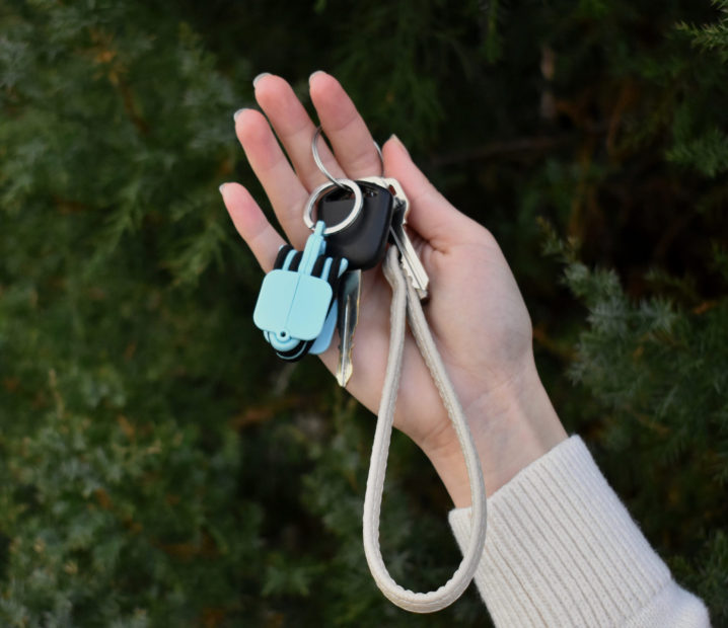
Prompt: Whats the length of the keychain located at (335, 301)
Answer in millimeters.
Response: 198 mm

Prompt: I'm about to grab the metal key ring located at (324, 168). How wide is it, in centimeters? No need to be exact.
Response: 3 cm

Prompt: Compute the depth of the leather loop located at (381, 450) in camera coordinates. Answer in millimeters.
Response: 370 mm

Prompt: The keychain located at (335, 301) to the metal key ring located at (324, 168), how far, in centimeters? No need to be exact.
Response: 6 cm

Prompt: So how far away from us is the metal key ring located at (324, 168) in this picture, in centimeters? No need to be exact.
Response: 41 cm

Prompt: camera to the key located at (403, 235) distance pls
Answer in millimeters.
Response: 410 mm

